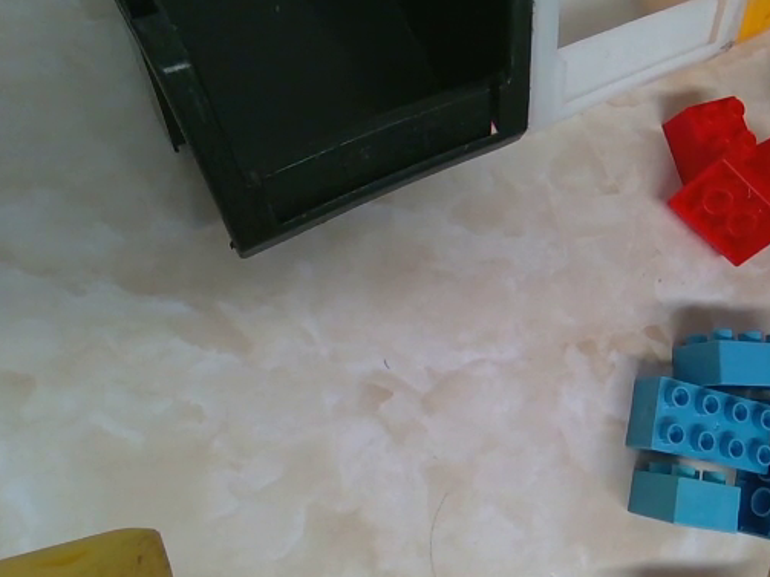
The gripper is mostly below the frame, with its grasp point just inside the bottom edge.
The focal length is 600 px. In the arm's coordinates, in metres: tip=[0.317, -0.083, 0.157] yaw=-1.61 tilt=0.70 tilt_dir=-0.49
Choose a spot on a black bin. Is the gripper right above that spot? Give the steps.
Black bin: at (352, 80)
Where the gripper would land: (335, 491)
Gap right in the picture ≈ -0.002 m
Gap up in the picture ≈ 0.165 m
Picture right, in the arm's axes = (cos(yaw), sin(yaw)) = (cos(-1.61), sin(-1.61)) = (-0.039, -0.999)
Picture up, in the arm's axes = (-sin(yaw), cos(yaw)) = (0.999, -0.039)
Move = gap right × picture right + gap up × picture up = -0.002 × (-0.039, -0.999) + 0.165 × (0.999, -0.039) = (0.165, -0.004) m
Target = tip + move = (0.317, -0.083) + (0.165, -0.004) = (0.482, -0.087) m
Distance to move = √(0.165² + (-0.004)²) = 0.165 m
Lined up (within 0.02 m)? 0.165 ≥ 0.02, so no
